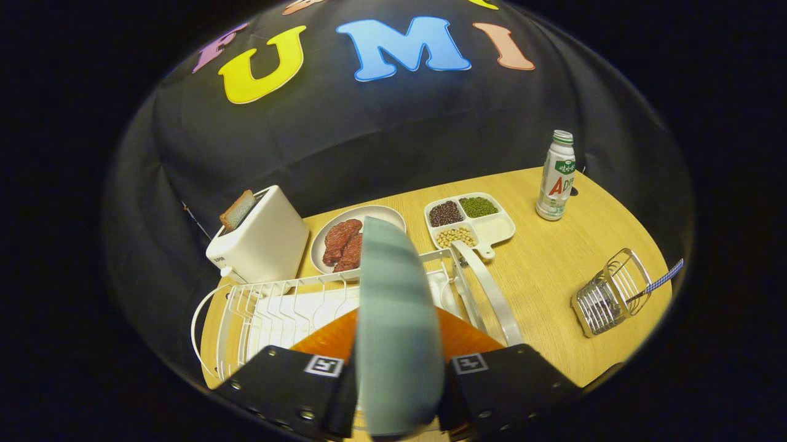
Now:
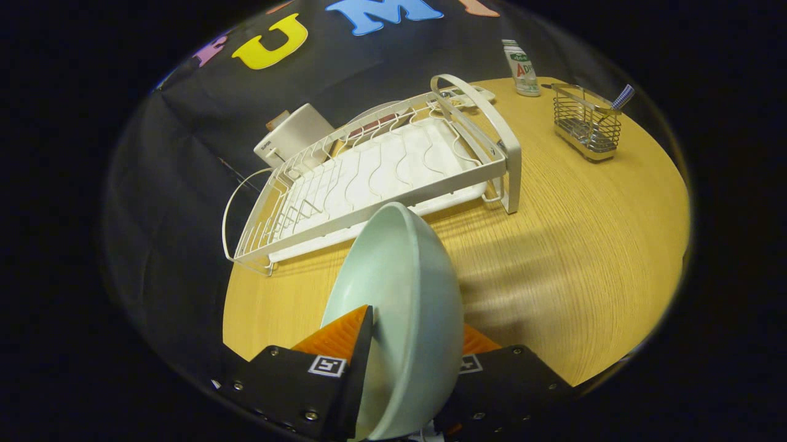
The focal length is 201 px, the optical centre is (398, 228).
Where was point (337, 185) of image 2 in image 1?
hidden
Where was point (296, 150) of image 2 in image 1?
[258, 277]
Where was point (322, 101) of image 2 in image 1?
[297, 173]
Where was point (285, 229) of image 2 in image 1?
hidden
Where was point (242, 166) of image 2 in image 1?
[204, 221]
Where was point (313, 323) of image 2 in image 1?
out of view
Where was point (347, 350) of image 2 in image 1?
on the gripper
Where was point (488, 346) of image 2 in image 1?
on the gripper
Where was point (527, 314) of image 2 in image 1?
out of view
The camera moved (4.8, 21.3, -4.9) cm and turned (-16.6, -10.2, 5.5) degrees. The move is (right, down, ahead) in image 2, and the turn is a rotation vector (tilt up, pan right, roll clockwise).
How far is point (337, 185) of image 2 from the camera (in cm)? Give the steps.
In image 1: hidden, so can't triangulate
Depth ~ 33.5 cm
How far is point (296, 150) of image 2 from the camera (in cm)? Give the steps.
In image 1: (258, 277)
Lens distortion: too large to triangulate
Depth ~ 36.6 cm
